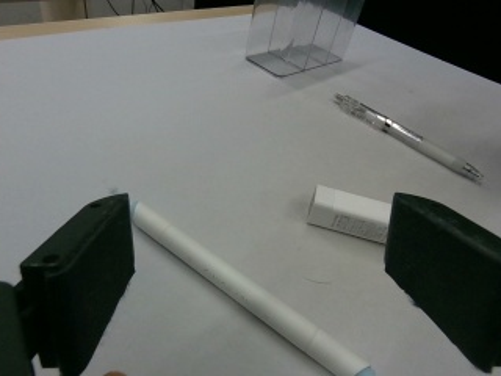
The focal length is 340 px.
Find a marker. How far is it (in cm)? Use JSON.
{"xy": [246, 295], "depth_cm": 16.3}
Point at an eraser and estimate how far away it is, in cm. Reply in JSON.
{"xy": [349, 213], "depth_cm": 20.1}
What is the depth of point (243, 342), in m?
0.155
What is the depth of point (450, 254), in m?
0.071
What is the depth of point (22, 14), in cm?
175.5
